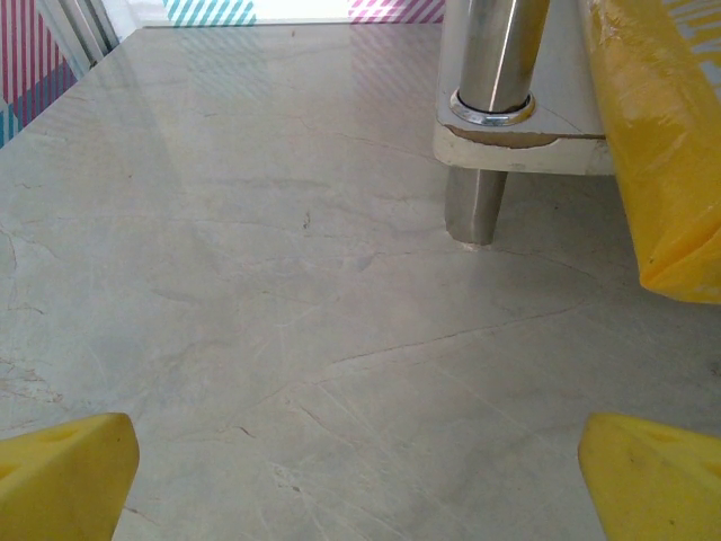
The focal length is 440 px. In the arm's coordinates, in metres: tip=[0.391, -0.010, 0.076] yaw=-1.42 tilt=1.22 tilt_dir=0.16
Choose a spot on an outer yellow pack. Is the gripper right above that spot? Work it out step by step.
Outer yellow pack: pixel (659, 148)
Spot straight below the gripper: (365, 518)
Offset right in the picture ≈ 0.078 m
Offset up in the picture ≈ 0.059 m
Picture right, in the arm's axes = (cos(yaw), sin(yaw)) = (cos(-1.42), sin(-1.42)) = (0.150, -0.989)
Picture up, in the arm's axes = (-sin(yaw), cos(yaw)) = (0.989, 0.150)
Move = offset right × picture right + offset up × picture up = 0.078 × (0.150, -0.989) + 0.059 × (0.989, 0.150) = (0.070, -0.068) m
Target = tip + move = (0.391, -0.010) + (0.070, -0.068) = (0.461, -0.078) m
Length of the move = √(0.070² + (-0.068)²) = 0.098 m
Lined up (within 0.02 m)? 0.098 ≥ 0.02, so no
